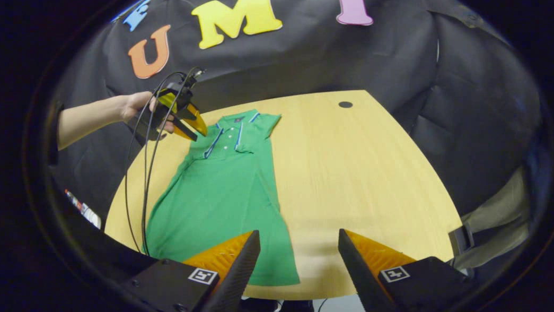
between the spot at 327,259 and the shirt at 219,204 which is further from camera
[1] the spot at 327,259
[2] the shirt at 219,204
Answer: 2
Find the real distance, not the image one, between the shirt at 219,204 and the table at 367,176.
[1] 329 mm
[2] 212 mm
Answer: 1
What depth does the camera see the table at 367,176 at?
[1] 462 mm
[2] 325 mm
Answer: 2
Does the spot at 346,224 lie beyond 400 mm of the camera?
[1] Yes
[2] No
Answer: 2
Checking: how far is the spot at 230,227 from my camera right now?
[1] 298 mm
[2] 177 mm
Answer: 1
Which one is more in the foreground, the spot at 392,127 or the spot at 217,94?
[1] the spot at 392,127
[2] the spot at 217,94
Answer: 1
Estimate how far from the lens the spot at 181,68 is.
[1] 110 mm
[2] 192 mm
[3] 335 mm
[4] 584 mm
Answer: 4
